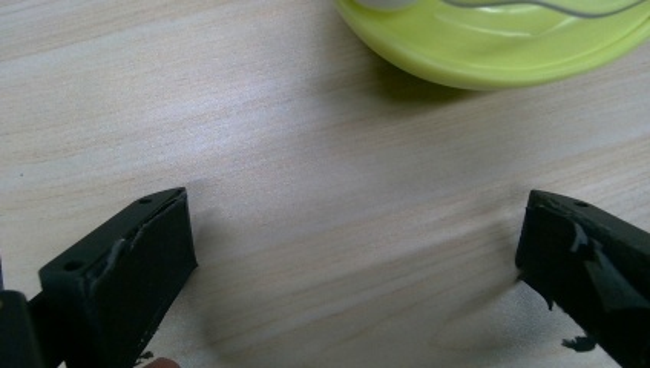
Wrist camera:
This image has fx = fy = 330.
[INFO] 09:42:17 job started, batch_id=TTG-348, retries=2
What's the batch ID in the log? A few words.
Batch ID TTG-348
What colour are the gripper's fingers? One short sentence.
The gripper's fingers are black.
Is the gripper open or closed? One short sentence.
The gripper is open.
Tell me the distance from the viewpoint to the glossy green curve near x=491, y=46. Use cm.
6.5 cm
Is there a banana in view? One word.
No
